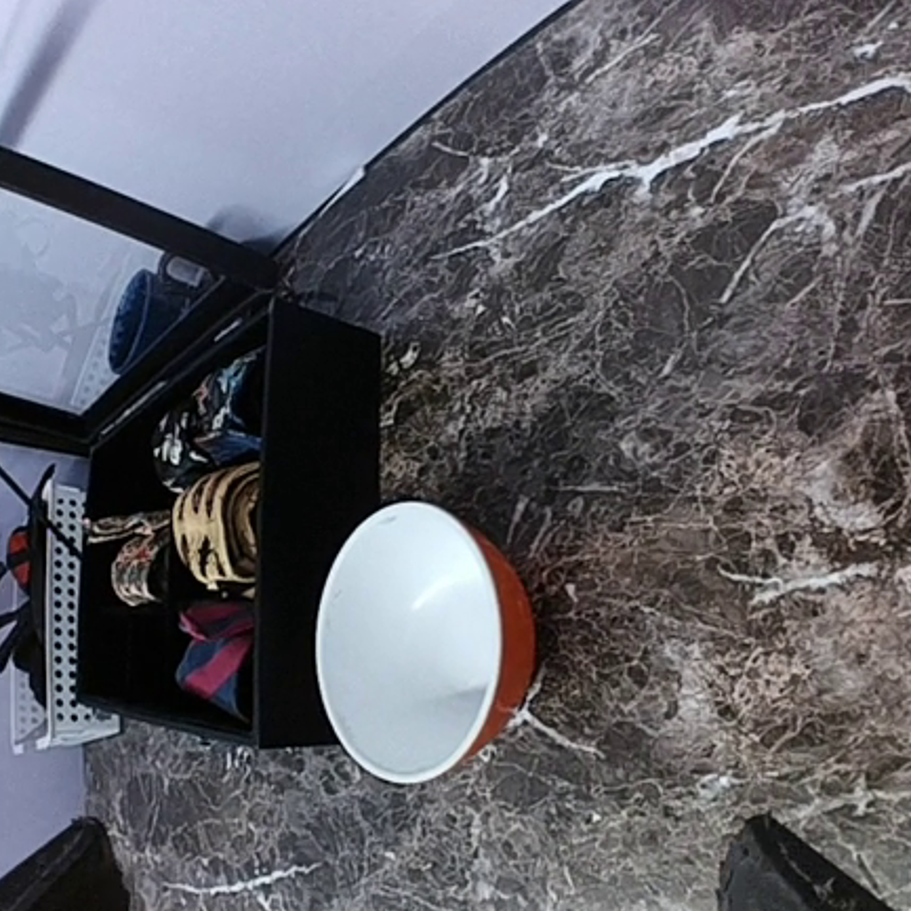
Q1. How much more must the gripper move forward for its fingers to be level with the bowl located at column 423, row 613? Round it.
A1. 9 in

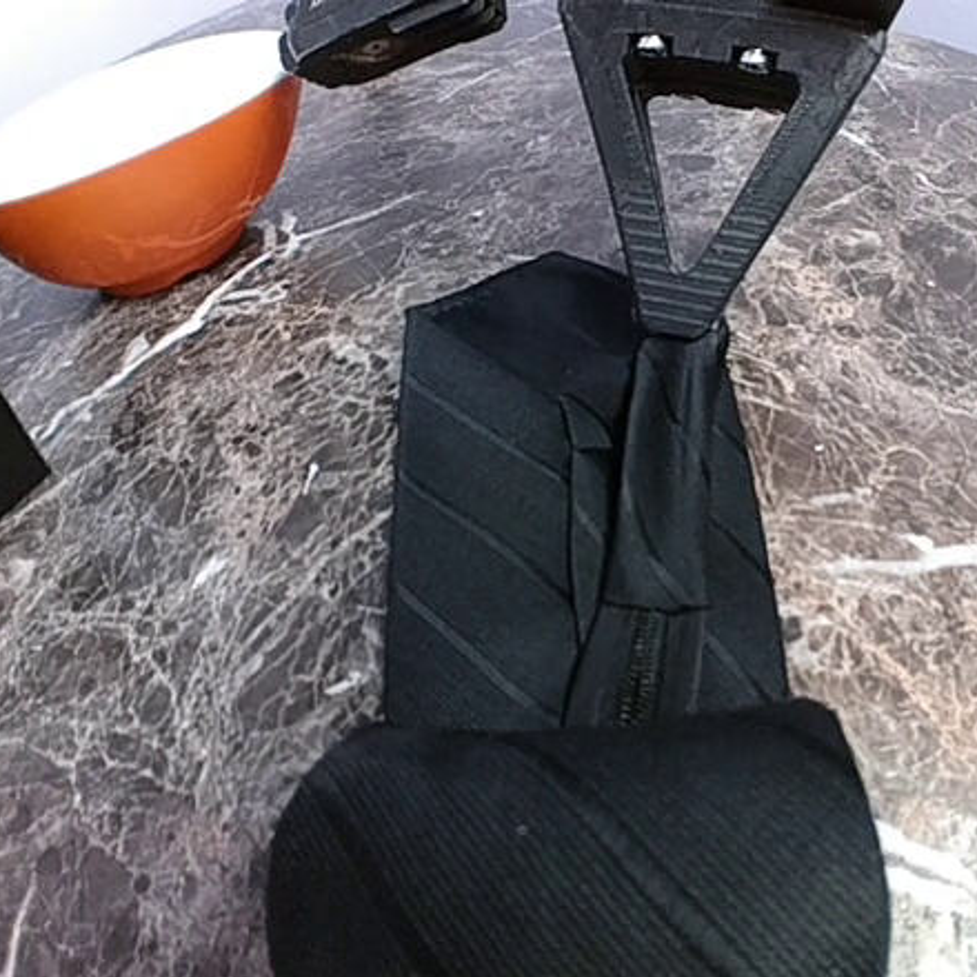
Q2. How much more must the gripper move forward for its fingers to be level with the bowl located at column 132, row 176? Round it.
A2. 4 in

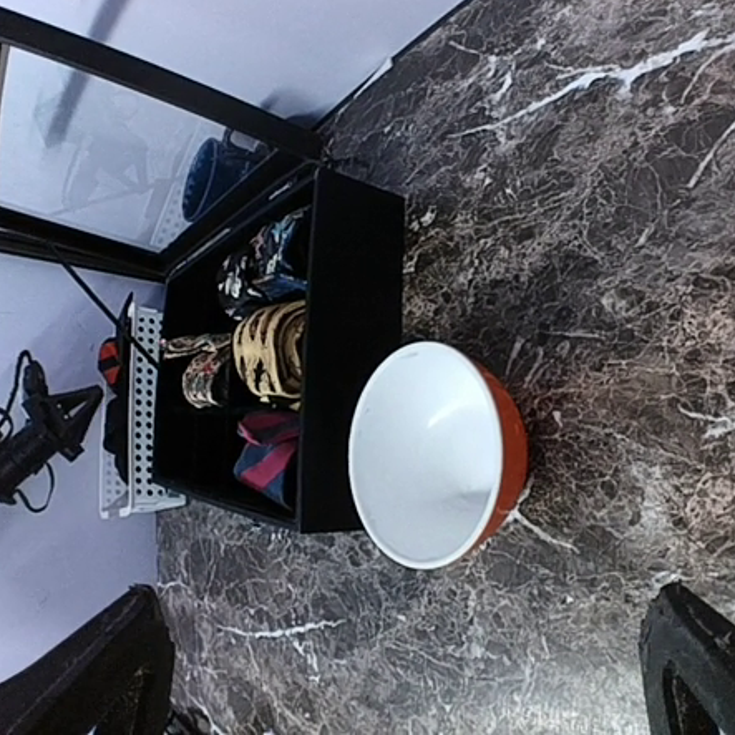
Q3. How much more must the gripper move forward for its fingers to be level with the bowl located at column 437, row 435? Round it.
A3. 8 in

